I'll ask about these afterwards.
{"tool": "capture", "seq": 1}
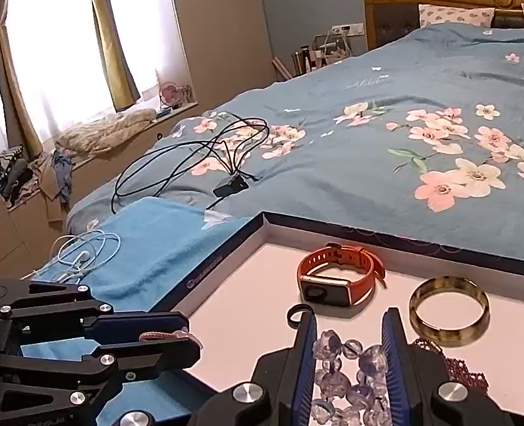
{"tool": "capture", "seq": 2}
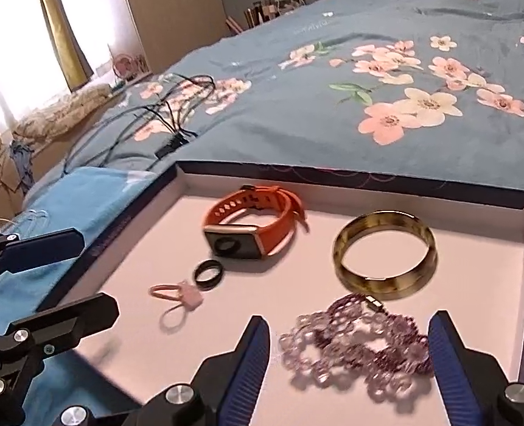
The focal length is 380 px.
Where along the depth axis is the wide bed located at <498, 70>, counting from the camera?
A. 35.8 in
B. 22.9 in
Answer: B.
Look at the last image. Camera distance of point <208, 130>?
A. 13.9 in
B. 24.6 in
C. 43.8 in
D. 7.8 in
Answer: B.
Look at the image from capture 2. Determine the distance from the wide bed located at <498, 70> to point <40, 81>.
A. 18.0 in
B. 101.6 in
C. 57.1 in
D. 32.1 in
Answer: B.
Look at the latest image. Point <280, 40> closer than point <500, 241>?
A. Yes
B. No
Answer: B.
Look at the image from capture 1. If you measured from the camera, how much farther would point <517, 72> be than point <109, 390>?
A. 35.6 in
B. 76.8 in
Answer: A.
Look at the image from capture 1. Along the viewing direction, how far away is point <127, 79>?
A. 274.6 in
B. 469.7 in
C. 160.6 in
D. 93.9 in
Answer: D.
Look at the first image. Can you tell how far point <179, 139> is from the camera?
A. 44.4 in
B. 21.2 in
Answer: A.
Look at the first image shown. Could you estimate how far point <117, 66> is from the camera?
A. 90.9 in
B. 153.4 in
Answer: A.
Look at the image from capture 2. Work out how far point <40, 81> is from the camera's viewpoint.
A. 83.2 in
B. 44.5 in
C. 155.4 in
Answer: A.
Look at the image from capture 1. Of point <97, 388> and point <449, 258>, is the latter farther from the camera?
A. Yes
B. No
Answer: A.
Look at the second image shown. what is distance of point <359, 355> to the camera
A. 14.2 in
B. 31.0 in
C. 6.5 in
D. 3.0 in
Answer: C.
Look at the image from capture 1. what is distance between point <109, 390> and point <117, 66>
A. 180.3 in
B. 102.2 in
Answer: B.
